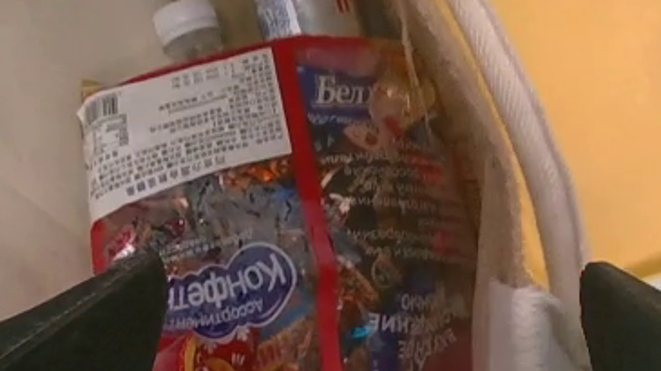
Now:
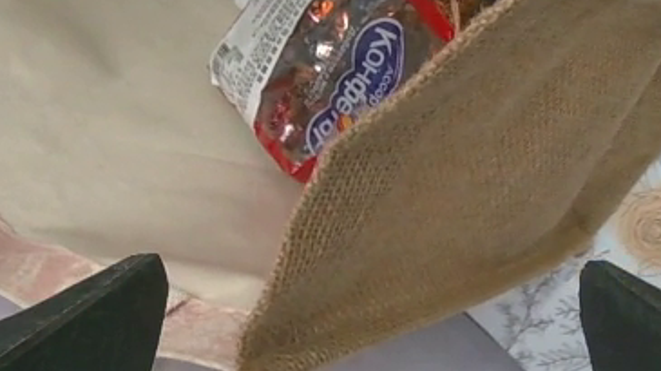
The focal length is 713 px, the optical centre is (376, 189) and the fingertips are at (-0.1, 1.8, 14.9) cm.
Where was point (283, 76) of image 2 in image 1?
[156, 207]
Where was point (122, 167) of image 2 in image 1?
out of view
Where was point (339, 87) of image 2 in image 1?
[202, 272]
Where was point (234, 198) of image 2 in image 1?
[28, 267]
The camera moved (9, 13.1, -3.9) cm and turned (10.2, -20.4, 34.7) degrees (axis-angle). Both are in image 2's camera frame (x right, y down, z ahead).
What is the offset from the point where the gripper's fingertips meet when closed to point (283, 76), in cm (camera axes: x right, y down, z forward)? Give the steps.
Match in image 1: (156, 207)
Lens distortion: small
With the camera's turn undone = (156, 207) rotated by (-10.2, 20.4, -34.7) degrees = (486, 374)
Disparity in y = 374 - 76 = 298 px
Pixels from centre = 374 - 189 = 185 px
Depth = (focal length * move down - pixels from centre * move ahead) / disparity = (713 * 13.1 - 185 * (-3.9)) / 298 = (9340.3 - (-721.5)) / 298 = 10061.8 / 298 = 33.8 cm
Right of the camera = (x - centre x) * depth / focal length = (283 - 376) * 33.8 / 713 = -4.4 cm
Down from the camera = (y - centre y) * depth / focal length = (76 - 189) * 33.8 / 713 = -5.4 cm
Offset = (right, down, depth) - fingertips = (-4.4, -5.4, 33.8) - (-0.1, 1.8, 14.9) = (-4.3, -7.2, 18.9) cm
Between the fingers? no
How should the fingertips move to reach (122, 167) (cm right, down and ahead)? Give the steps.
Match in image 1: out of view, so can't triangulate
Depth: about 35.7 cm
Right of the camera = (x - centre x) * depth / focal length = (122 - 376) * 35.7 / 713 = -12.7 cm
Down from the camera = (y - centre y) * depth / focal length = (167 - 189) * 35.7 / 713 = -1.1 cm
Offset = (right, down, depth) - fingertips = (-12.7, -1.1, 35.7) - (-0.1, 1.8, 14.9) = (-12.6, -2.9, 20.8) cm
Between the fingers? no
